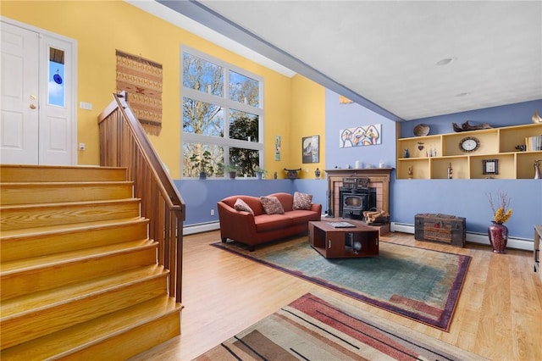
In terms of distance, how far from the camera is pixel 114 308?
1829 millimetres

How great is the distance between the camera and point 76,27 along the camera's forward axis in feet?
13.1

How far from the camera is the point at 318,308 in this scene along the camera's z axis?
2242mm

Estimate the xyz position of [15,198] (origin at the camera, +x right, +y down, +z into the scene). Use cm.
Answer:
(-231, 17, 223)

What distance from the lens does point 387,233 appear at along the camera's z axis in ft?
17.5

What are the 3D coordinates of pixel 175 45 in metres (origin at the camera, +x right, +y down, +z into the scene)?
(-2.01, -2.84, 5.19)

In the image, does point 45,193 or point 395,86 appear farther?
point 395,86

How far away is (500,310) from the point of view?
223 centimetres

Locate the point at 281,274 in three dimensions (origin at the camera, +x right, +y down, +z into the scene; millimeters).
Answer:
(130, 1161, 3031)

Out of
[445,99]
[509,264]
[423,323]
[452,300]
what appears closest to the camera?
[423,323]

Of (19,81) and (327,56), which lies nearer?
(327,56)

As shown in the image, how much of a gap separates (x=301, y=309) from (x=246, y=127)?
534cm

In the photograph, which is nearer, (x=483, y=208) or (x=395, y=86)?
(x=395, y=86)

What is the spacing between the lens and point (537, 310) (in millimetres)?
2225

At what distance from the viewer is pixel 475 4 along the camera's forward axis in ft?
6.28

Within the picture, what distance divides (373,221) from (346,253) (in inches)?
79.3

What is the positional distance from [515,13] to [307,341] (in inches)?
121

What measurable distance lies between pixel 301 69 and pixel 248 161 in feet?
13.3

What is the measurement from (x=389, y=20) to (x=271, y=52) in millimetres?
1117

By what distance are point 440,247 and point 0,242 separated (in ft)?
18.2

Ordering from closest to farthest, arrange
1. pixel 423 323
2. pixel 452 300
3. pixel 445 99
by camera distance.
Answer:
pixel 423 323 → pixel 452 300 → pixel 445 99

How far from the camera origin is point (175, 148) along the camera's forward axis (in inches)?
205

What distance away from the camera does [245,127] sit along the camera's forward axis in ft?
22.2
